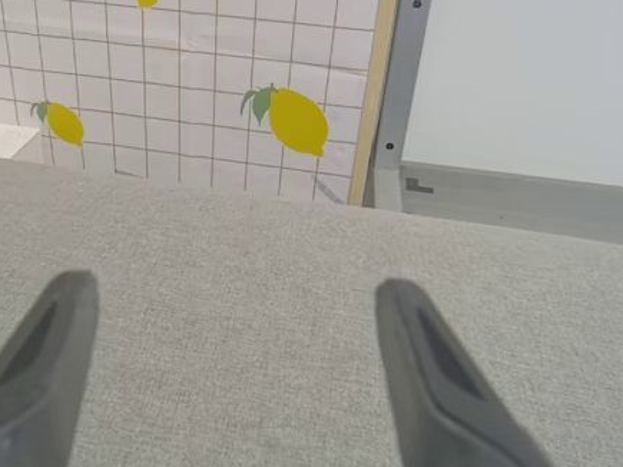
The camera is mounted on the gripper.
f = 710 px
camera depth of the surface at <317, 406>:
30 centimeters
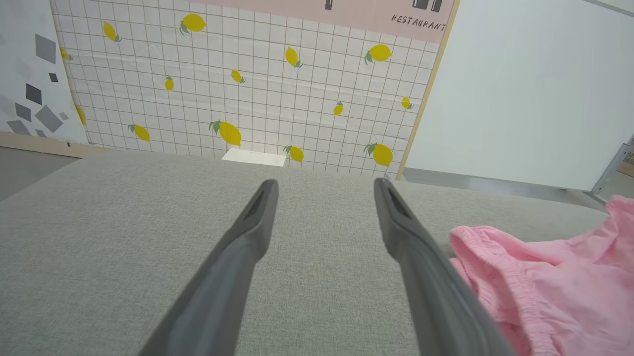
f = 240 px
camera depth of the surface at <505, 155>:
108 centimeters
